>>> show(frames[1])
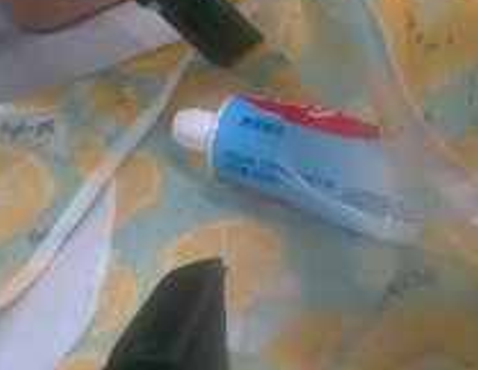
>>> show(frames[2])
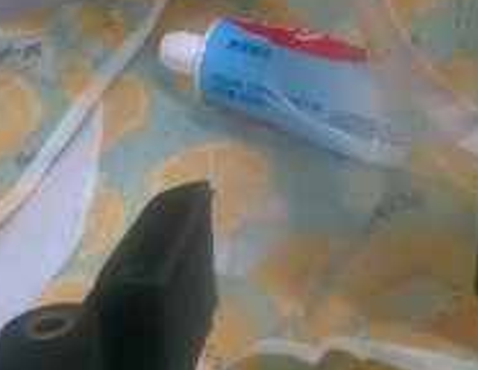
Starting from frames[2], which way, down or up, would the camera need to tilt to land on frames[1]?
up
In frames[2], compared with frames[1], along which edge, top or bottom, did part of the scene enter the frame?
bottom
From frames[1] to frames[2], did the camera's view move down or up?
down
